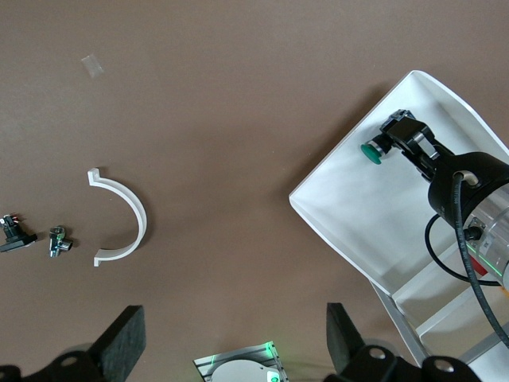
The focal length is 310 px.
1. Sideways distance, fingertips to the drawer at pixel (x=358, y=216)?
6.9 inches to the right
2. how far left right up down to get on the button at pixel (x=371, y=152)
6.8 inches to the right and 3.8 inches up
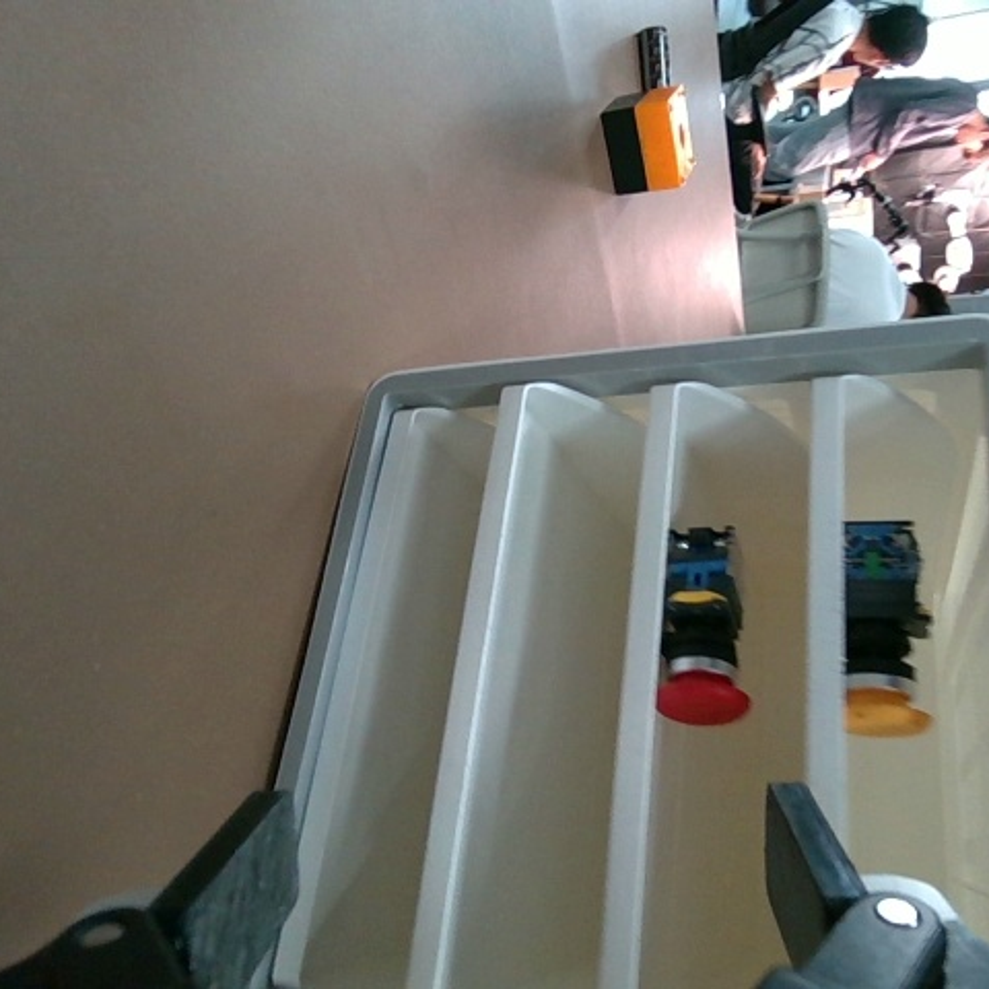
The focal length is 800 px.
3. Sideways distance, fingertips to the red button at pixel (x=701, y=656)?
2.2 inches to the right
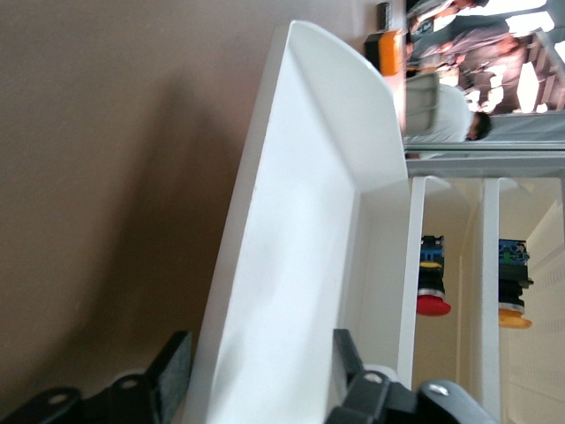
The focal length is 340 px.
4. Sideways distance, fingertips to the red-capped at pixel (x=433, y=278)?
6.2 inches to the right
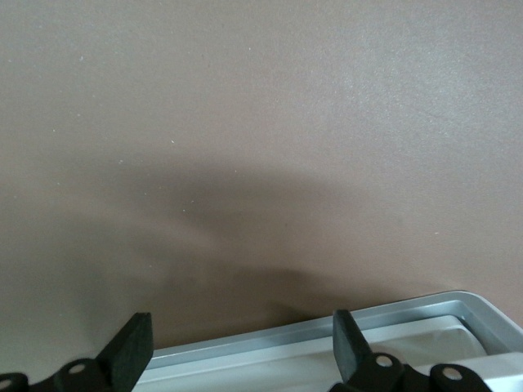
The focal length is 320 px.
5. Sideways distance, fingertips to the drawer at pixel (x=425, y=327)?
4.1 inches to the right
